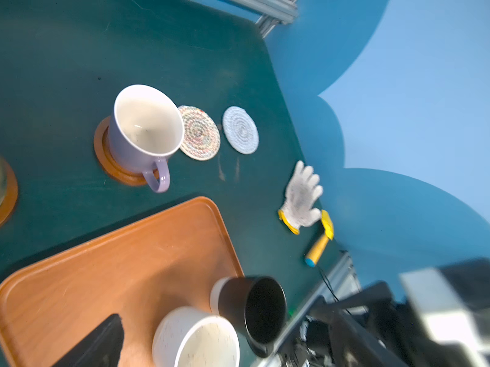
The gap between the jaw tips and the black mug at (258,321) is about 27.9 cm.
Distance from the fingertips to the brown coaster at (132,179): 26.9 cm.
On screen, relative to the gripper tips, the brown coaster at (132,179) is higher.
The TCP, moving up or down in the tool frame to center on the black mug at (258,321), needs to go 22.5 cm down.
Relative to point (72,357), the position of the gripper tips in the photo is higher.
